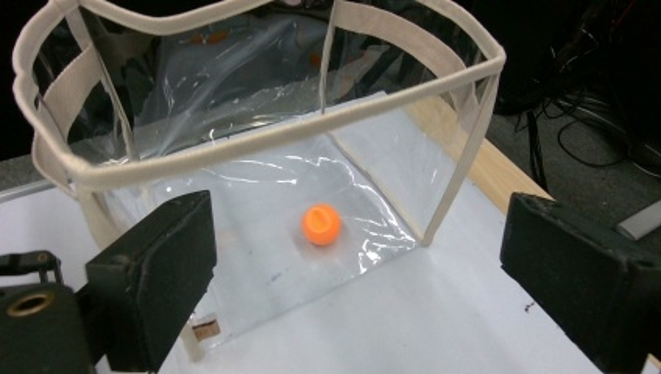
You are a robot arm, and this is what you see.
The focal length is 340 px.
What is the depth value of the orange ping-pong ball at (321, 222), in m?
0.342 m

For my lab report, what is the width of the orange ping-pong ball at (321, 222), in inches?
1.6 in

